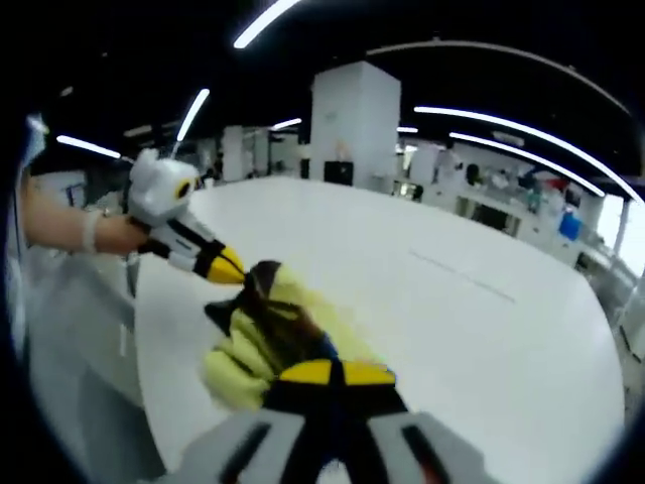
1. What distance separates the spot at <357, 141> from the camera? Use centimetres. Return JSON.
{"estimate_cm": 248.1}
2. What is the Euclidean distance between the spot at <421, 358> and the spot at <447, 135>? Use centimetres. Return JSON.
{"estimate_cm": 649.1}
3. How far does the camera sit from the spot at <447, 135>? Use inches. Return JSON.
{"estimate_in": 179.7}
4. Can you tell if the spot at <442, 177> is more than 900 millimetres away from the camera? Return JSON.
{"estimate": true}
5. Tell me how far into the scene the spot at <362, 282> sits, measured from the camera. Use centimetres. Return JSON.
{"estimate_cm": 37.4}
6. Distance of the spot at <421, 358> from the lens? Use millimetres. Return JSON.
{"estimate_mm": 227}
